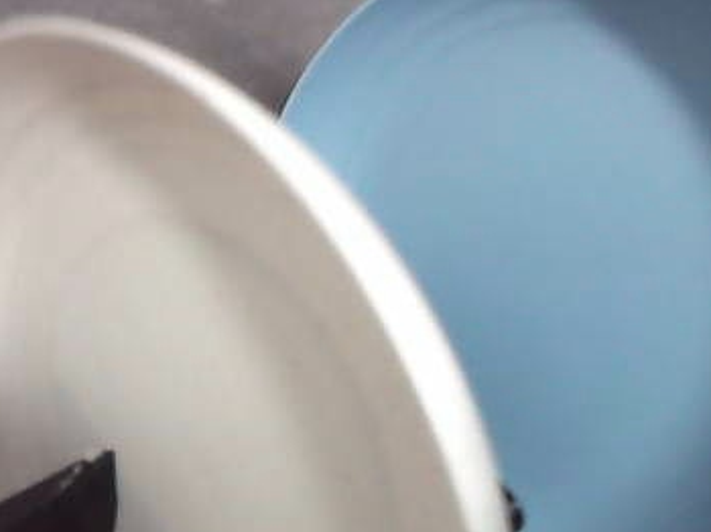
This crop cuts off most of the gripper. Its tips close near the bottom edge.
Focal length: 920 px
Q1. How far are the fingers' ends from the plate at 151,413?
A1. It's 121 millimeters.

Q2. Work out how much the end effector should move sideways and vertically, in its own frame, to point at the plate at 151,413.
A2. It's 69 millimeters to the left and 35 millimeters down.

